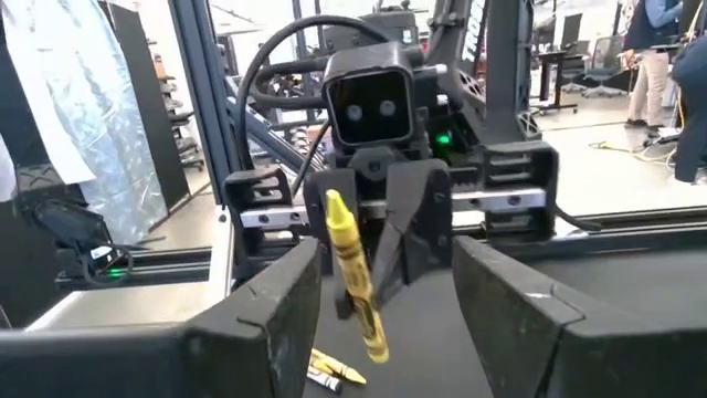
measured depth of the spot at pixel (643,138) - 3562 mm.
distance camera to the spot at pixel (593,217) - 496 mm.
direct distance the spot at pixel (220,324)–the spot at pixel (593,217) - 562 mm.
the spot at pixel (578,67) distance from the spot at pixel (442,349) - 5393 mm.
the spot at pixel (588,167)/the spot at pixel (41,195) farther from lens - The spot at pixel (588,167).
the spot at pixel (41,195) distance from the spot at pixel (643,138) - 4571 mm.
